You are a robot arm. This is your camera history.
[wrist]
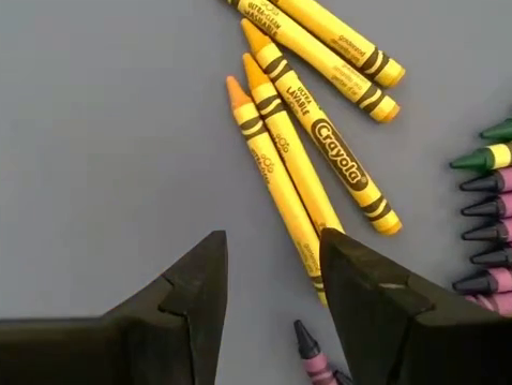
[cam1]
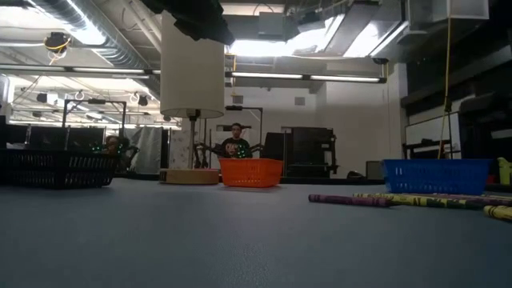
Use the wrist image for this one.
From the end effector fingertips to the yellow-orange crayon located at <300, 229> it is 1.6 centimeters.
